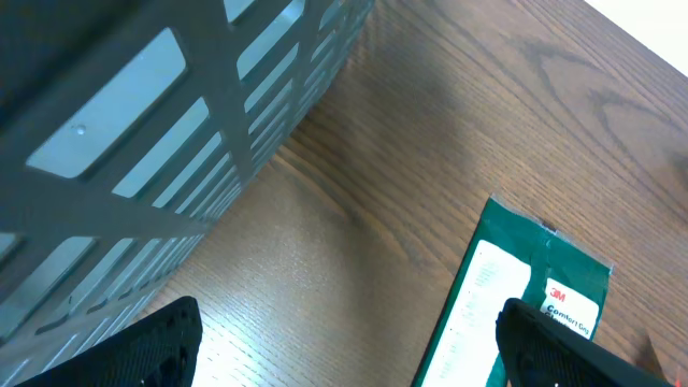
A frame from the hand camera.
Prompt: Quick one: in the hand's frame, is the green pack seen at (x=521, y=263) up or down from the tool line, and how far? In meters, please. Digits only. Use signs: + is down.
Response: 0.116

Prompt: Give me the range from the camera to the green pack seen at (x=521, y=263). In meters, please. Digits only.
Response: 0.303

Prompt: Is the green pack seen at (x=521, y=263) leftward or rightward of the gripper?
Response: right

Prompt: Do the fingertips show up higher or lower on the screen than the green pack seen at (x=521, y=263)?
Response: lower

